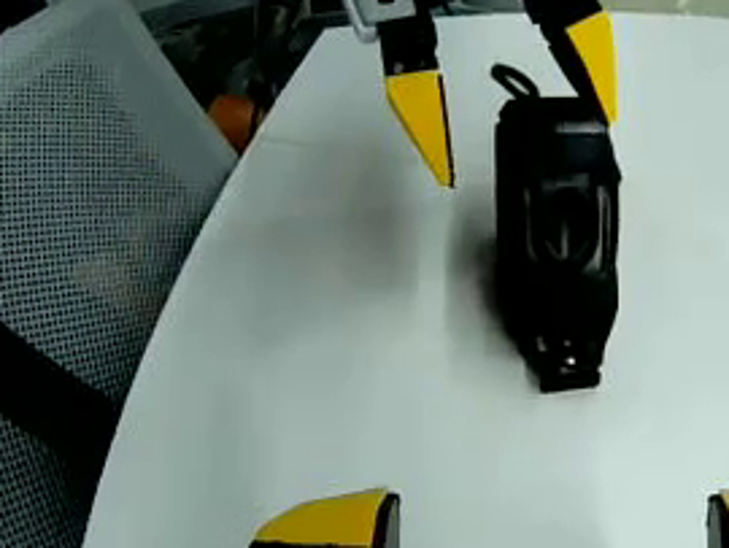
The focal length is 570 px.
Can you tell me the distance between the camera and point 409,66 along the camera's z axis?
8.35 inches

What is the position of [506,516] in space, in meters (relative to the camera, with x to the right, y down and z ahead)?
(0.044, 0.086, 0.184)

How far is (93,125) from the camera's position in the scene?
12.13 inches

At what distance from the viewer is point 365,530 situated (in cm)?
9.7

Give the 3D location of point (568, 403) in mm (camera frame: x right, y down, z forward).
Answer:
(77, 52, 209)

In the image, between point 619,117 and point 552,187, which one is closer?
point 552,187

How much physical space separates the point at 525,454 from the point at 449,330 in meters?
0.068

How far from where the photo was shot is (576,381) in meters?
0.207

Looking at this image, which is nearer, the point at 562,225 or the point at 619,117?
the point at 562,225

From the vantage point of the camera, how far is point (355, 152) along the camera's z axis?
36.8 cm

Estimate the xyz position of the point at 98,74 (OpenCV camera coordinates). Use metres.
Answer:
(-0.174, -0.113, 0.315)

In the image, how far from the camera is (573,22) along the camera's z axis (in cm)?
19.6

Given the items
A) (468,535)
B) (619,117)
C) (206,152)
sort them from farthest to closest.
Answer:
(206,152)
(619,117)
(468,535)

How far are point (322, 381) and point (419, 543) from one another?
0.083 meters

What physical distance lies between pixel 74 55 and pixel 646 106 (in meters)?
0.382

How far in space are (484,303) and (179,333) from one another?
0.153 m

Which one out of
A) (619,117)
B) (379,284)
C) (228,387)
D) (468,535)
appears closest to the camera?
(468,535)

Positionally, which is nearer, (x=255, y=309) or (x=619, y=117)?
(x=255, y=309)

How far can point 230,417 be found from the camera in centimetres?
24.0

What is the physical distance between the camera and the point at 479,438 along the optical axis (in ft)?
0.684

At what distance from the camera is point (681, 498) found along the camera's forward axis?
0.555 feet

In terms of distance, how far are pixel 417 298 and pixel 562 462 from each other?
10.5cm

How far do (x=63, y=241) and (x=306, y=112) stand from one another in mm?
214
